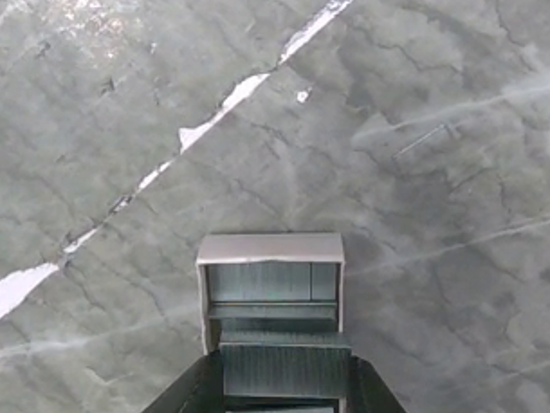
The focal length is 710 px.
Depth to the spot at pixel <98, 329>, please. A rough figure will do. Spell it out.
Sixteen centimetres.

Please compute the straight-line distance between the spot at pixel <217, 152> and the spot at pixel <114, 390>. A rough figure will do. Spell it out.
Six centimetres.

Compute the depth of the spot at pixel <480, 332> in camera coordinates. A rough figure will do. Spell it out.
Sixteen centimetres.

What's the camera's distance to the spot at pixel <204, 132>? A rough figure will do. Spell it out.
Fifteen centimetres.

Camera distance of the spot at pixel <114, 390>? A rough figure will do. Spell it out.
Seventeen centimetres.

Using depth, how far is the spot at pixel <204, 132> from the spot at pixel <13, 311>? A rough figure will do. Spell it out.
Six centimetres.

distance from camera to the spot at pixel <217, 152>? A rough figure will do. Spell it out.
Fifteen centimetres.

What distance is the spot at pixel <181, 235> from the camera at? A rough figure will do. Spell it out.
Sixteen centimetres.

